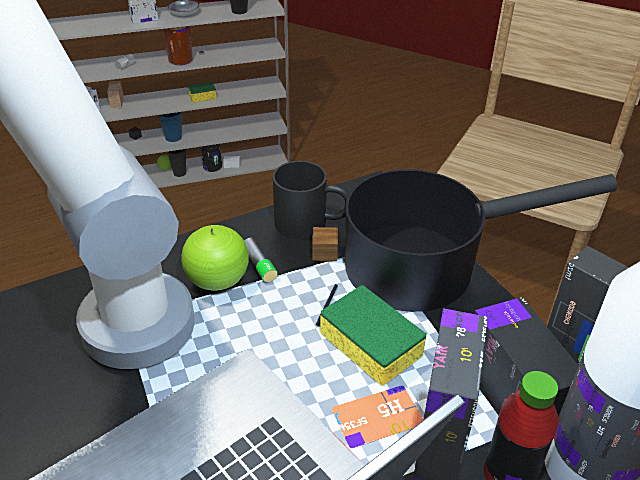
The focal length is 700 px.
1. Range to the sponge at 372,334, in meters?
I'd estimate 0.78 meters.
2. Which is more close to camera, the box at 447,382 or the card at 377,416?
The closer one is the box.
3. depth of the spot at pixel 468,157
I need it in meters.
That's 1.99 meters.
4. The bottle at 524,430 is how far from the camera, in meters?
I'd say 0.61 meters.
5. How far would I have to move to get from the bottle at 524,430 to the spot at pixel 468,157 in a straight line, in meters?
Roughly 1.46 meters in a straight line.
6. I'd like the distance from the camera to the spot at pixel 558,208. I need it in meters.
The depth is 1.82 meters.
